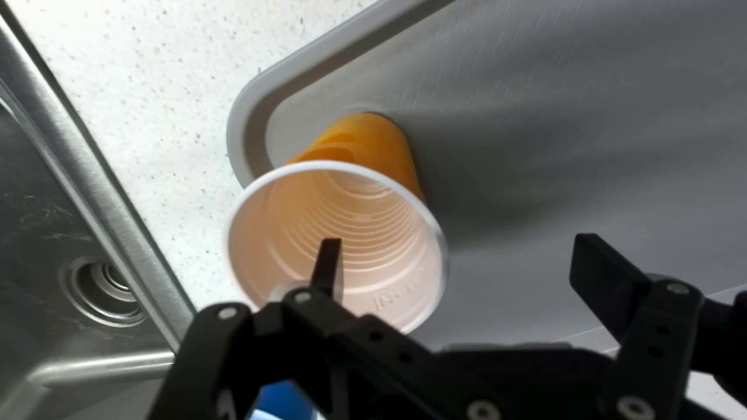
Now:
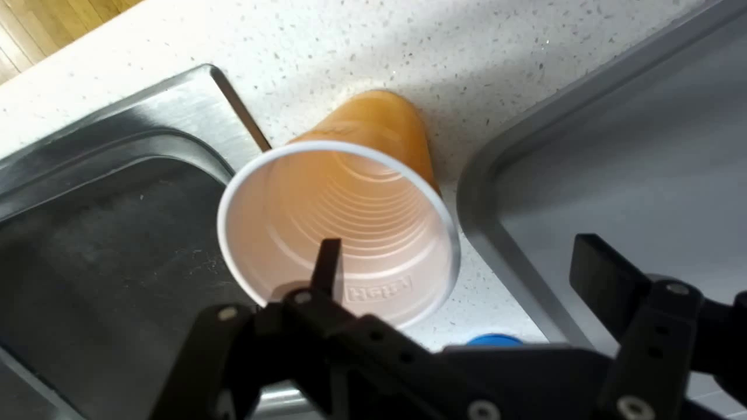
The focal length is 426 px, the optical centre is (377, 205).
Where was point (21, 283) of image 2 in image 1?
out of view
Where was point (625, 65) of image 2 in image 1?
[361, 26]
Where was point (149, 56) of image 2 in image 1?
out of view
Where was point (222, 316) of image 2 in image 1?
on the gripper
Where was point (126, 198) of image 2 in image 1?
out of view
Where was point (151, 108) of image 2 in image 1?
out of view
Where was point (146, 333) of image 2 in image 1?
out of view
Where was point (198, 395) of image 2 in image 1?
on the gripper
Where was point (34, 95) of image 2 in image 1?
out of view
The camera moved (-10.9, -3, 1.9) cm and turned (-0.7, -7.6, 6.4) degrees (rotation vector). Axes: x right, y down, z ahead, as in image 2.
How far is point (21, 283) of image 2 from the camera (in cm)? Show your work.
Same point in image 1: out of view, so can't triangulate
Depth by eye ≈ 43.9 cm
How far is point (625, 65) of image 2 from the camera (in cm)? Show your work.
Same point in image 1: (361, 26)
Lens distortion: small
With the camera's turn undone = (361, 26) rotated by (0.7, 7.6, -6.4) degrees = (397, 19)
Parallax in x = 397 − 625 = -228 px
Pixels from centre = 397 − 377 = 20 px
Depth = (focal length × move right − pixels from centre × move ahead) / parallax = (426 × (-10.9) − 20 × 1.9) / (-228) = (-4643.4 − 38) / (-228) = -4681.4 / (-228) = 20.5 cm
